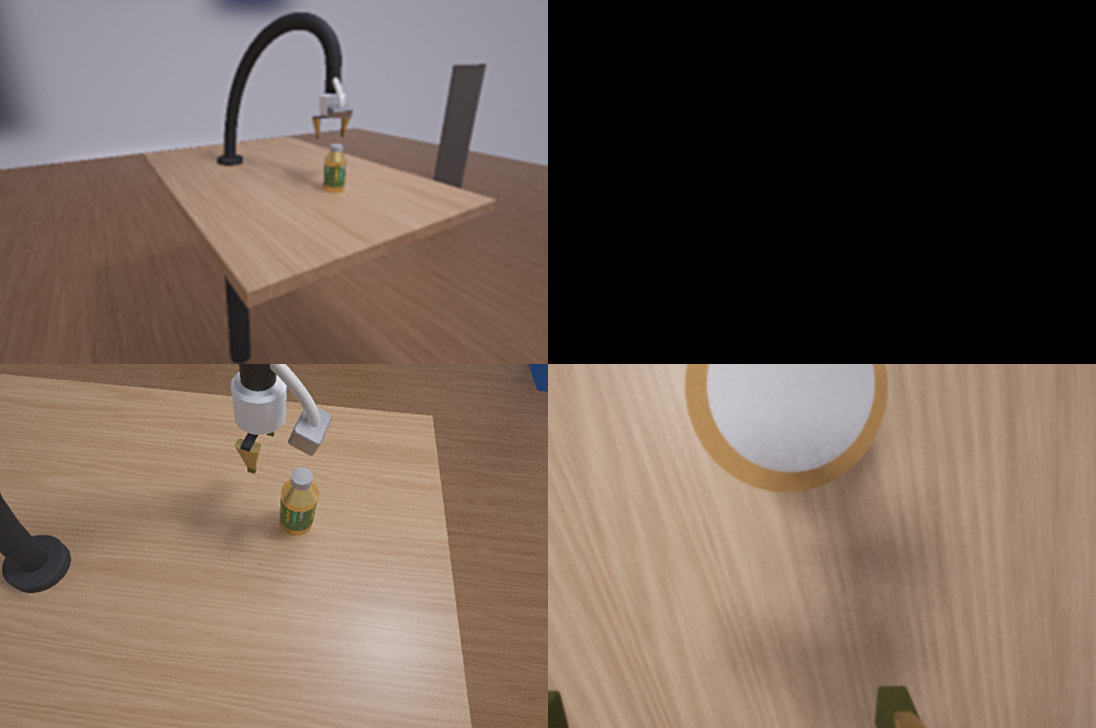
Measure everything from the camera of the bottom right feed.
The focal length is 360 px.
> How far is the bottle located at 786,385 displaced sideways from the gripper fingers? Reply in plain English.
In the left-right direction, the bottle located at 786,385 is displaced from the claw by 14mm to the right.
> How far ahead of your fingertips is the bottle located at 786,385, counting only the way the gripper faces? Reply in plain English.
Depth-wise, along the approach, the bottle located at 786,385 lies in front of the fingers by 7mm.
